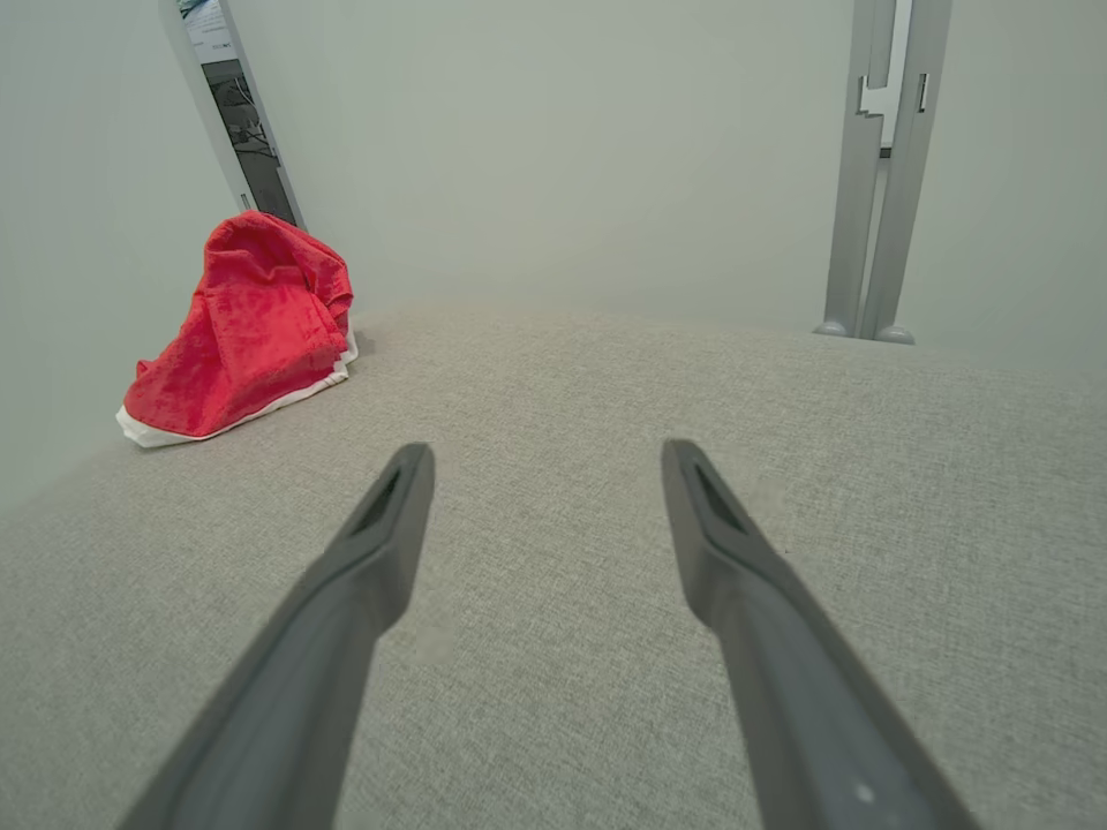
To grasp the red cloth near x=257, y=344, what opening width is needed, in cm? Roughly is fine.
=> Around 11cm across.
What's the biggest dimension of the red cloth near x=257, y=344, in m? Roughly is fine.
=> Somewhere around 0.18m.
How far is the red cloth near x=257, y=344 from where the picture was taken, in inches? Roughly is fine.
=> Looks like 17in.
